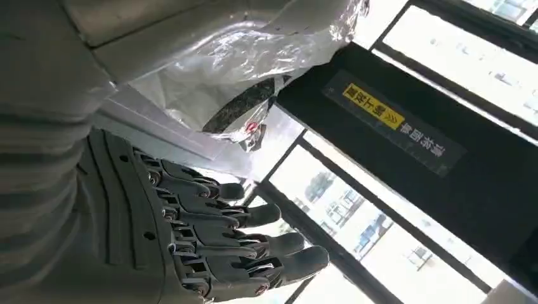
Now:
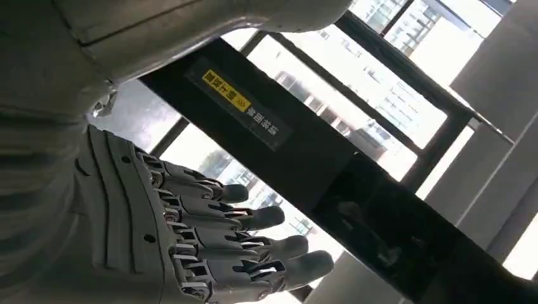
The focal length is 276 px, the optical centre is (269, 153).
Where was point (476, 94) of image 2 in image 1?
out of view
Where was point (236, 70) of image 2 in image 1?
[384, 82]
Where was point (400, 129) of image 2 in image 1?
out of view
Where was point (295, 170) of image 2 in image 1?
[475, 202]
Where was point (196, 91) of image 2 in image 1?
[336, 109]
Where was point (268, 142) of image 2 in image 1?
[431, 166]
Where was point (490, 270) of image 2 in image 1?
out of view
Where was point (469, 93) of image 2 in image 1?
out of view
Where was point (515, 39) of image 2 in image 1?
out of view
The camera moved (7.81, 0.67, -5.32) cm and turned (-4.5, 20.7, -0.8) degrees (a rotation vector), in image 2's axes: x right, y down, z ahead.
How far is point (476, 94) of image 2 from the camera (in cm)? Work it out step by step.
Same point in image 1: out of view, so can't triangulate
Estimated depth ≈ 242.1 cm
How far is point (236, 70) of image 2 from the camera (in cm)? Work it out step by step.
Same point in image 1: (384, 82)
Lens distortion: small
Corrected for the turn = (384, 82) rotated by (4.5, -20.7, 0.8) degrees = (281, 66)
Shift in x = 281 − 236 = 45 px
Pixels from centre = 281 − 269 = 12 px
Depth = (focal length × move right − pixels from centre × move ahead) / shift = (276 × 7.81 − 12 × (-5.32)) / 45 = (2155.56 − (-63.84)) / 45 = 2219.4 / 45 = 49.3 cm
